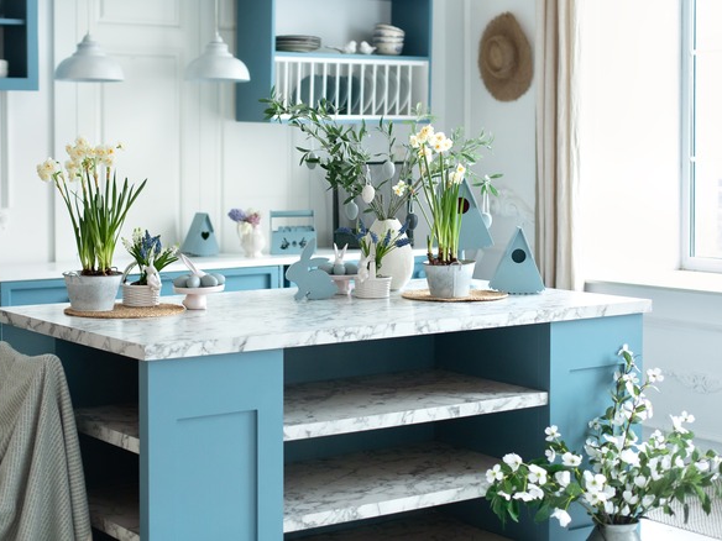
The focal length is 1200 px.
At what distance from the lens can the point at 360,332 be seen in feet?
10.8

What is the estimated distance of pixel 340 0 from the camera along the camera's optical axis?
20.9ft

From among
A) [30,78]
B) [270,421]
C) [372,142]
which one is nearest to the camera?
[270,421]

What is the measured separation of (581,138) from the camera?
5.73 m

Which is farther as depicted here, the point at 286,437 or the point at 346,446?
the point at 346,446

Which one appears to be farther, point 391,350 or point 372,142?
point 372,142

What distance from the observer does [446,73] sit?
259 inches

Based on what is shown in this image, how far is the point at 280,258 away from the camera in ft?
18.8

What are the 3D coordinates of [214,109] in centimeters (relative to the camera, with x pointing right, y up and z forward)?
(-73, 81, 601)

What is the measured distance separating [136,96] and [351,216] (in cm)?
227

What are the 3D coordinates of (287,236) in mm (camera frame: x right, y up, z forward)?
(-365, 169, 5957)

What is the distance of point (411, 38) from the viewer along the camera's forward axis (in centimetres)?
640

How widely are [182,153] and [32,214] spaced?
2.66 ft

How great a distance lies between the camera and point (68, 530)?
2.99 meters

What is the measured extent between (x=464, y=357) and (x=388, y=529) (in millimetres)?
628

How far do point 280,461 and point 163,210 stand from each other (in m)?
2.99

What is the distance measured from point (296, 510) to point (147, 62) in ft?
10.4

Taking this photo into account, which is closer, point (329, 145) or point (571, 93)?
point (329, 145)

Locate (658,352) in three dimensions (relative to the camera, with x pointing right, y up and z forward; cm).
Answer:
(137, -38, 559)

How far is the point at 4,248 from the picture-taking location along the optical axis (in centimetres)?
547

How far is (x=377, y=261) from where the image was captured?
13.0ft

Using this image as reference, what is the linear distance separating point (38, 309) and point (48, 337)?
211mm

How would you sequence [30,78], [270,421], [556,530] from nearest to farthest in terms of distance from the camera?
[270,421] → [556,530] → [30,78]
